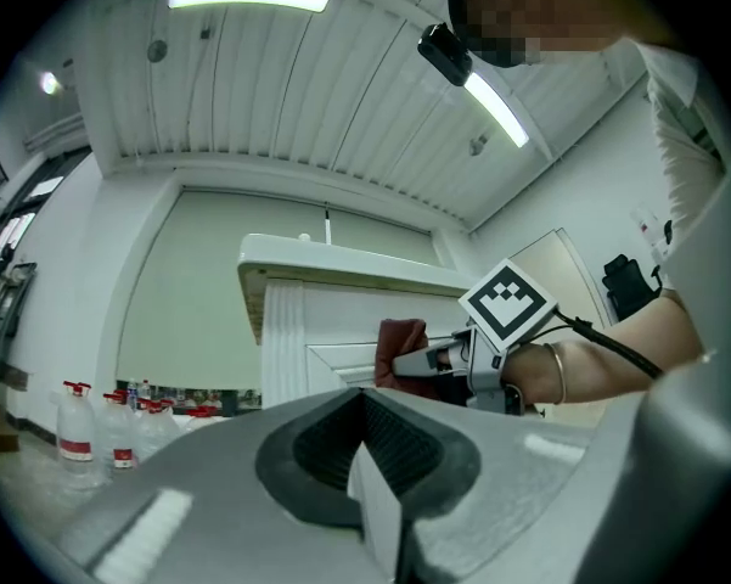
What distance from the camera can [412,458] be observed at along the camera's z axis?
0.061 metres

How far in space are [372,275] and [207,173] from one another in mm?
2468

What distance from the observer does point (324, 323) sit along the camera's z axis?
9.81 inches

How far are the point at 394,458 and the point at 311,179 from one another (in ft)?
7.801

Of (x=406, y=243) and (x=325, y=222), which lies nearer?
(x=325, y=222)

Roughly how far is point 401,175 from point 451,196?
0.960 m

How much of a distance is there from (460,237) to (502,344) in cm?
338.9

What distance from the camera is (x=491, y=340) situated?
0.476 ft

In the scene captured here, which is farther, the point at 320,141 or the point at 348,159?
the point at 348,159

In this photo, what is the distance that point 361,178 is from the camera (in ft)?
7.280

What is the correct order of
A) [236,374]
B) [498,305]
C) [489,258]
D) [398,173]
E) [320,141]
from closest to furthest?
[498,305], [236,374], [320,141], [398,173], [489,258]

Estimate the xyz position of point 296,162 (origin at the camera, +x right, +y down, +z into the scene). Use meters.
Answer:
(-0.817, -1.569, 1.862)

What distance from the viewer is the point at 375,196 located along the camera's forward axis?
7.368 feet

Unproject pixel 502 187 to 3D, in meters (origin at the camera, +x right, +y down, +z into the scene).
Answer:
(2.287, -1.729, 2.434)

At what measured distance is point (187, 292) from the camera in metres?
1.090

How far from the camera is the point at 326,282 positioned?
278 mm

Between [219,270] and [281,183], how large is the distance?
123.9cm

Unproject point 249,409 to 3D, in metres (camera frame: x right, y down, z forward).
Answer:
(-0.792, 0.813, 0.998)

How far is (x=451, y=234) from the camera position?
2.883 m

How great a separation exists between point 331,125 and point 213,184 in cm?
147.9

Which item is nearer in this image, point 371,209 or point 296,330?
point 296,330

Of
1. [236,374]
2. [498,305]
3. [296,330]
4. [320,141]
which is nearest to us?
[498,305]

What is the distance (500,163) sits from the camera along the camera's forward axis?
6.681 ft
